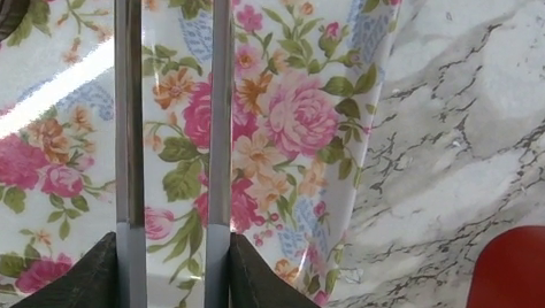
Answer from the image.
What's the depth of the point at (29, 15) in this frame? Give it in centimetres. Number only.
18.4
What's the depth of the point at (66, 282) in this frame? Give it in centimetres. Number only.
9.8
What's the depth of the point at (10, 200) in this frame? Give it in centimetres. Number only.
19.9
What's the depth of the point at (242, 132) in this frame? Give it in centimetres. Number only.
20.5
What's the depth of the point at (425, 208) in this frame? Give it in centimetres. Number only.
22.7
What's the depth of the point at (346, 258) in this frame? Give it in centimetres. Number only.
22.8
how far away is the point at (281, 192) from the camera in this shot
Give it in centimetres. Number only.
21.4
